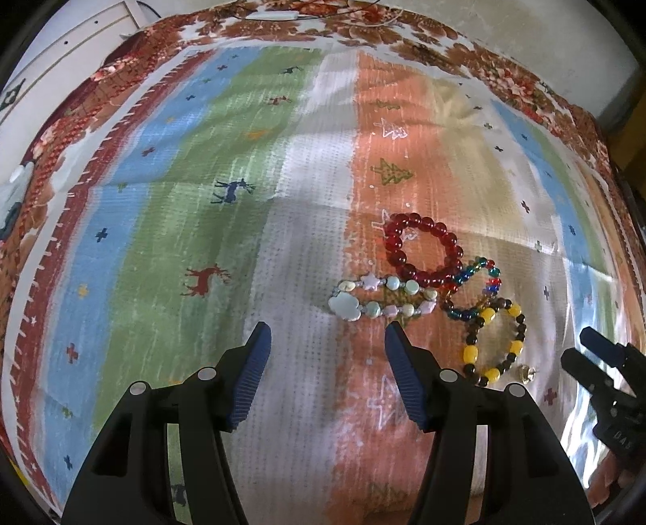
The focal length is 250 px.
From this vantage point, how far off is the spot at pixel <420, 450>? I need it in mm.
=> 134 mm
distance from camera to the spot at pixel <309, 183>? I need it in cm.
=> 20.8 cm
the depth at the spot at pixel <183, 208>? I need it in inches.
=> 7.2 in
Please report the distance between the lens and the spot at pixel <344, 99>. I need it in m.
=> 0.272 m
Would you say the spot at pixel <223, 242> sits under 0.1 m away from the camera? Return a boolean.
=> false
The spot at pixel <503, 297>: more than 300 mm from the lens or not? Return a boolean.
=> false
